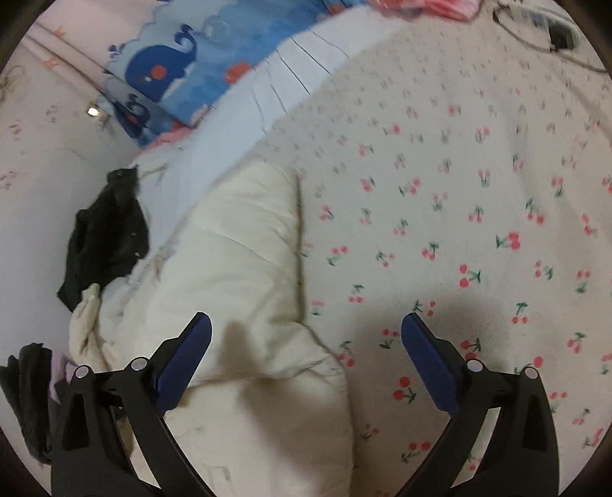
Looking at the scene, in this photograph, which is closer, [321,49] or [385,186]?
[385,186]

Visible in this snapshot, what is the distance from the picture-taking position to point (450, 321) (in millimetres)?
109

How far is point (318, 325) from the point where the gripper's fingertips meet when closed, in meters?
0.038

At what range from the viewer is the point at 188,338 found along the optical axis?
8.7 centimetres

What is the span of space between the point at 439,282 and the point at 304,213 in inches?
5.37

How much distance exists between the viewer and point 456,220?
0.414 feet

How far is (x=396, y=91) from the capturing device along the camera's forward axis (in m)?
0.203

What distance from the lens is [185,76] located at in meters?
0.542

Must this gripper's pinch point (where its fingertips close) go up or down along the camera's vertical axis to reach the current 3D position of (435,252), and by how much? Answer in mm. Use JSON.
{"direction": "up", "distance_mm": 35}

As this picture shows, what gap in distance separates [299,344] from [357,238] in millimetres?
86

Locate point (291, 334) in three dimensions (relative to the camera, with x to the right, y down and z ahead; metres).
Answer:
(-0.009, 0.057, 0.152)

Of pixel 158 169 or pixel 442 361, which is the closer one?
pixel 442 361

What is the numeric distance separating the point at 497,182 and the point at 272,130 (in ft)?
1.116

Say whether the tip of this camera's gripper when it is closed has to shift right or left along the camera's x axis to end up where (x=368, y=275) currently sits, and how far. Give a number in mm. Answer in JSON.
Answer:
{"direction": "right", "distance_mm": 41}

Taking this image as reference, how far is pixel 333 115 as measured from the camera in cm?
25.7

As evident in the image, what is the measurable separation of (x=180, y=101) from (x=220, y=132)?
0.337 metres

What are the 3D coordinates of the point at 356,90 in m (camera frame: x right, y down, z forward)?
(0.066, -0.204, 0.249)

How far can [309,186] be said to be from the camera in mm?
230

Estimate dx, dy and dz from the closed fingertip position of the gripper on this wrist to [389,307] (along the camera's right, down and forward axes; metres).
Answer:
(0.051, -0.001, 0.007)

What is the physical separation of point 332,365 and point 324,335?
2.3 centimetres

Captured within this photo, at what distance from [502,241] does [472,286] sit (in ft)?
0.109

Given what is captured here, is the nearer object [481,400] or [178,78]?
[481,400]

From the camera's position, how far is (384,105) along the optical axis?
8.16 inches

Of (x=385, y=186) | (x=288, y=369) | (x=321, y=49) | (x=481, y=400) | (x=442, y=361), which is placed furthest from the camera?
(x=321, y=49)

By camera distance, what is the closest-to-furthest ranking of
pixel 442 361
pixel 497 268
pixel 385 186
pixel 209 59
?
pixel 442 361, pixel 497 268, pixel 385 186, pixel 209 59

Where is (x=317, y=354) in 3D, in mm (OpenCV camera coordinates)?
(8, 68, 143)

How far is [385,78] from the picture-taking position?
0.223m
